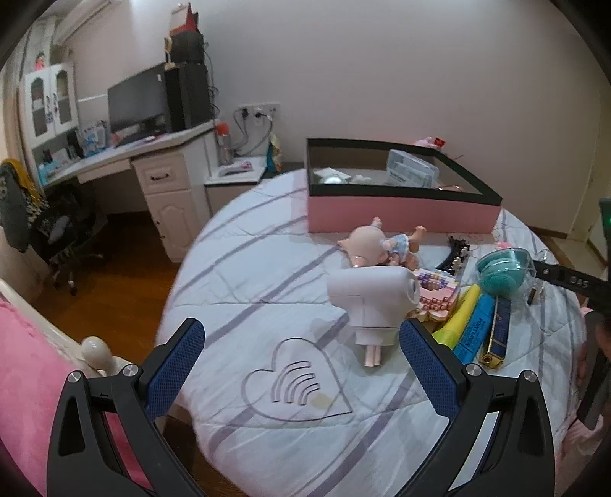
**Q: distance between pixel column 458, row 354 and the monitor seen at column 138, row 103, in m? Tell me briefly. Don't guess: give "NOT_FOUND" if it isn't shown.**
1.72 m

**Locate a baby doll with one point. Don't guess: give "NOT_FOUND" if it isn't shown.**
column 381, row 245

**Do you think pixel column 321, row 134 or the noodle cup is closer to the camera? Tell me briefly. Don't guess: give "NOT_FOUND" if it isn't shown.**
NOT_FOUND

